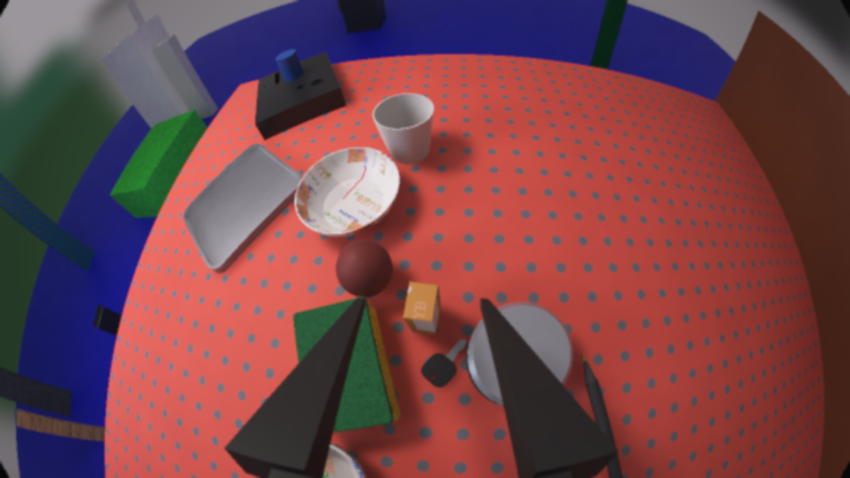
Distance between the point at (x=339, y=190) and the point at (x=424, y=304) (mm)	190 mm
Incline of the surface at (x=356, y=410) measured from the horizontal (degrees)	0°
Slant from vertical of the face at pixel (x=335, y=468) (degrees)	90°
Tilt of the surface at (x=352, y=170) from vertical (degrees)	48°
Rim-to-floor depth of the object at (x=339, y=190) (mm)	30 mm
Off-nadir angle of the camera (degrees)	29°
